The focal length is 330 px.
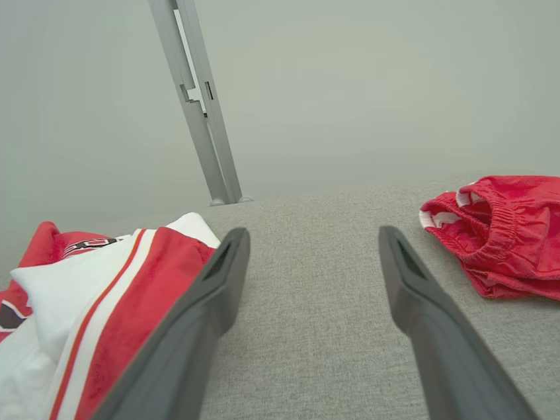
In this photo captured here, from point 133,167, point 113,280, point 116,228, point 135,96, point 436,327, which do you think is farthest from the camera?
point 133,167

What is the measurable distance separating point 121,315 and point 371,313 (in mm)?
169

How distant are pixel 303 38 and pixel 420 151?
0.347m

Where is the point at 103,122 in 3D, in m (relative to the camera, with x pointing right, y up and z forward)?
(-0.376, 0.187, 0.716)

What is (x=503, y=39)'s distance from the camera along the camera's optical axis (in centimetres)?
59.8

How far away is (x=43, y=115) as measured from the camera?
71.3 centimetres

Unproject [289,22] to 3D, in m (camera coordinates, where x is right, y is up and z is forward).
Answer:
(0.019, 0.349, 0.602)

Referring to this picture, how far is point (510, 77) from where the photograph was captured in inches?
24.81

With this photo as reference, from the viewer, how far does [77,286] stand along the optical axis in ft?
0.702

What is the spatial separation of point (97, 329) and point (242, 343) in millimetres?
97

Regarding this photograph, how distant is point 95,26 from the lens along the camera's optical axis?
0.628 m

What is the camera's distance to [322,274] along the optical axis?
28.9cm

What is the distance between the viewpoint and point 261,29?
611mm

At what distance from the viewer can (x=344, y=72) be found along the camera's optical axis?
0.639 meters

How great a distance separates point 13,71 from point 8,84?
0.110 ft

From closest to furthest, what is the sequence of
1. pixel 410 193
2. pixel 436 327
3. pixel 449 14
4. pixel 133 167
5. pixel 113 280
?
pixel 436 327
pixel 113 280
pixel 410 193
pixel 449 14
pixel 133 167

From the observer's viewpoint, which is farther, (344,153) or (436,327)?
(344,153)

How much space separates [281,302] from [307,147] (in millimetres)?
501

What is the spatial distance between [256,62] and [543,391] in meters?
0.640

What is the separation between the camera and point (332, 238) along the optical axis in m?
0.337

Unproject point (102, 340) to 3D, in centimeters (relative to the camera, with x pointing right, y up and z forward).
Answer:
(-9.6, -7.1, 18.2)

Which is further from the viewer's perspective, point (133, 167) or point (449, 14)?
point (133, 167)

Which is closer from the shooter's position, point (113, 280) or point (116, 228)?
point (113, 280)
